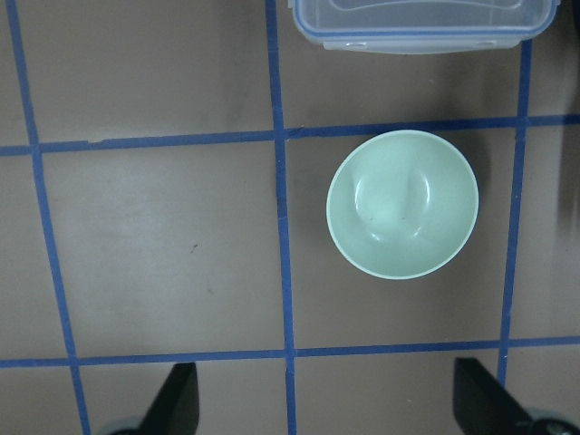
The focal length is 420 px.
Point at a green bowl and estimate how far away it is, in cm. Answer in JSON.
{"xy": [403, 198], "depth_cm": 42.1}
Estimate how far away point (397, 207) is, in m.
0.424
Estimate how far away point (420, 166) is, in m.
0.407
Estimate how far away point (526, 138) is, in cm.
41.1
